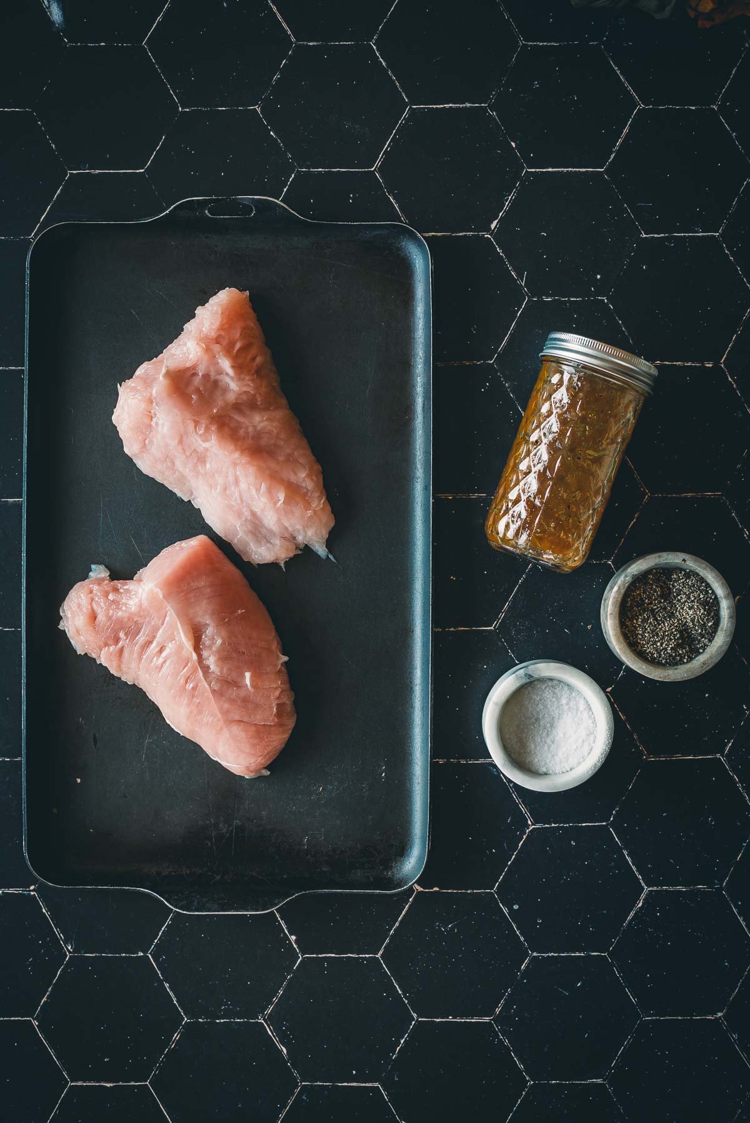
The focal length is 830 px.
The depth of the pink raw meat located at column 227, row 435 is 0.501 meters.
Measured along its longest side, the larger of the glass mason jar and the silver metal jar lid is the glass mason jar.
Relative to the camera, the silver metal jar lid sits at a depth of 0.473 meters.
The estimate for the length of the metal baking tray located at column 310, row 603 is 0.447 meters.
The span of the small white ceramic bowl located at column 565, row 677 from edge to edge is 0.079 meters.
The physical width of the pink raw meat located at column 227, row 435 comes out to 0.094 meters.
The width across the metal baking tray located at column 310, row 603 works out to 0.254 meters.
